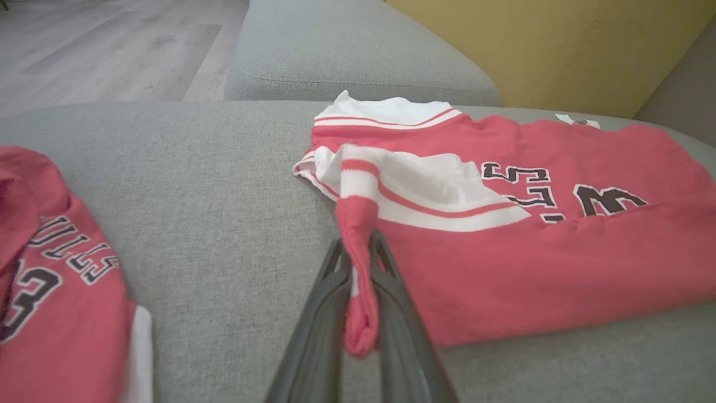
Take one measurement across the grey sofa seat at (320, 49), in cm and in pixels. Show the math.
Real size ≈ 50.5 cm
Edge pixels: (236, 48), (460, 53)
Apparent size = √((460 − 236)² + (53 − 48)²) = 224 px
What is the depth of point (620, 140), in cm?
31.2
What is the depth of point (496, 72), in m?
0.631
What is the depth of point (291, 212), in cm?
17.8
